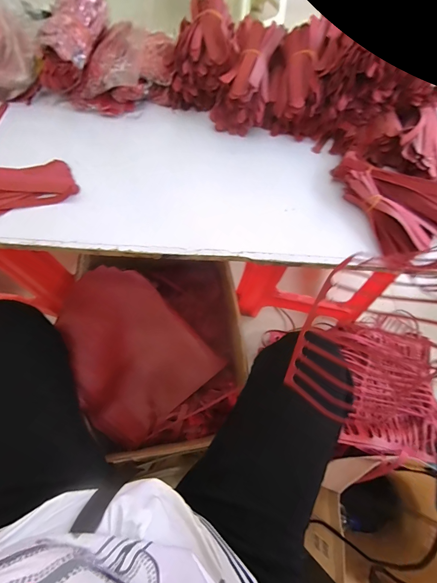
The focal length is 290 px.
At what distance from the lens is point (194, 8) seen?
1.737 feet

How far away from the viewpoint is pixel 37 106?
57.0 centimetres

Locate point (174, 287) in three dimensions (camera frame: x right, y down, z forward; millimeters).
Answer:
(-126, -8, 829)

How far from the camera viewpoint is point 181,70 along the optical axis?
1.693ft

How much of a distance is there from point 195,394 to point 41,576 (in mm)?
522

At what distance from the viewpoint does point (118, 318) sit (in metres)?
0.690

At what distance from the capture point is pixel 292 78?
49.2cm

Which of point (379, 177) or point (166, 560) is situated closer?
point (166, 560)

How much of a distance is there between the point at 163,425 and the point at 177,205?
490 mm

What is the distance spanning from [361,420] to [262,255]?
1.682ft

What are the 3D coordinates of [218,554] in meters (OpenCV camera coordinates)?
(0.000, 0.296, 0.308)

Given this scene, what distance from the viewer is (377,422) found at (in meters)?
0.676

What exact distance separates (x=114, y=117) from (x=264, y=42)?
29.4 centimetres

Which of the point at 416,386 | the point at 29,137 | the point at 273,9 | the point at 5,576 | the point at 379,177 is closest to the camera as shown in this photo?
the point at 5,576

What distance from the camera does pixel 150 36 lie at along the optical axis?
0.574 metres

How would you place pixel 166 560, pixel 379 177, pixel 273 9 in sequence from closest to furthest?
pixel 166 560
pixel 379 177
pixel 273 9

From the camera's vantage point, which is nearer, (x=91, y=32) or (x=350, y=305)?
(x=91, y=32)

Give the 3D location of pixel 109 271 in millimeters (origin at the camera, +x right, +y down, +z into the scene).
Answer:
(-273, -48, 726)

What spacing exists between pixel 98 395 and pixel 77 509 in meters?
0.330

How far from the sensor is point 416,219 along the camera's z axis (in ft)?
1.470

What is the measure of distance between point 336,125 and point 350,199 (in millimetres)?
147

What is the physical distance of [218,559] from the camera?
304 mm
